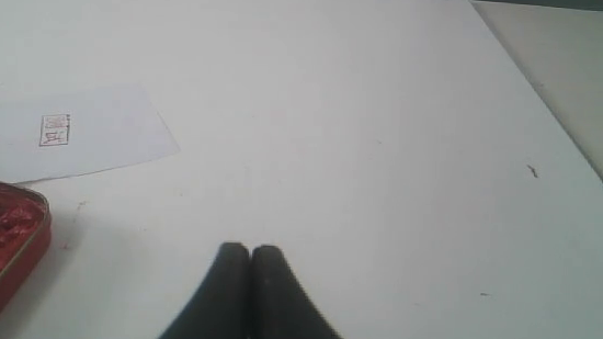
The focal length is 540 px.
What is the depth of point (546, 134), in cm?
44.7
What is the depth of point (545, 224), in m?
0.36
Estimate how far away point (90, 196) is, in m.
0.35
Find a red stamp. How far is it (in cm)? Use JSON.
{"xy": [56, 125], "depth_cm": 41.3}
